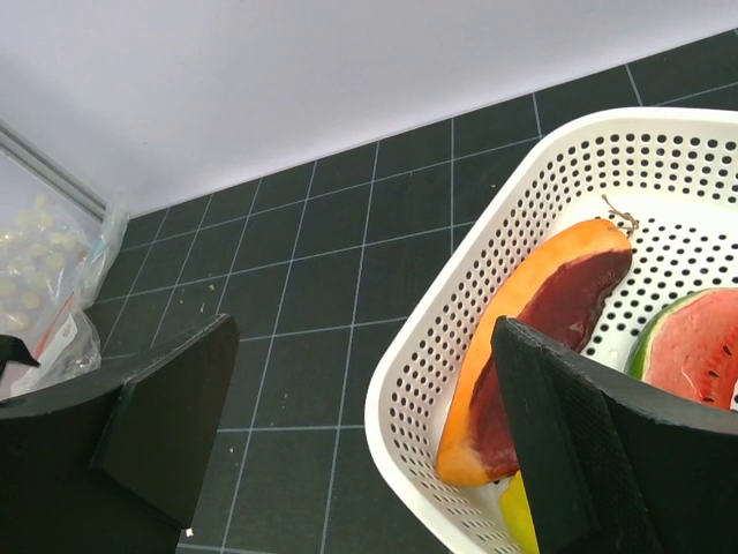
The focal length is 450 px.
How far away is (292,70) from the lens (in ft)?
1.95

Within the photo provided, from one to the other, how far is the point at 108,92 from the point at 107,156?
138 mm

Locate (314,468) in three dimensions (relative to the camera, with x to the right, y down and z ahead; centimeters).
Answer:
(-5.2, 17.5, 41.0)

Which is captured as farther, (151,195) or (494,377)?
(151,195)

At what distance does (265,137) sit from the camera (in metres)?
0.69

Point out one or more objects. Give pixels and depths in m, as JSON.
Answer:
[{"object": "watermelon slice", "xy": [692, 346], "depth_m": 0.296}]

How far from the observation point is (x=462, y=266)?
0.36m

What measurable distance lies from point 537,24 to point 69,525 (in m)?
0.60

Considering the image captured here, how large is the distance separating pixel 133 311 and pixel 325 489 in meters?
0.44

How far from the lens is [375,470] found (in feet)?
1.26

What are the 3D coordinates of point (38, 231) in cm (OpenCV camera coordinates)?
(-55.1, -7.5, 74.1)

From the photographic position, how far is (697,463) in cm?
5.8

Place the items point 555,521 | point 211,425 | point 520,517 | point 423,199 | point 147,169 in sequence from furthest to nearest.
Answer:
point 147,169 > point 423,199 > point 520,517 > point 211,425 > point 555,521

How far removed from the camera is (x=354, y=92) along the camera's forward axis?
61.0 centimetres

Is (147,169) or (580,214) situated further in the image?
(147,169)

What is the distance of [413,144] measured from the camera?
1.992 feet

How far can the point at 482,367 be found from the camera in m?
0.36

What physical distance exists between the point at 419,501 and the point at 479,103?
497 millimetres
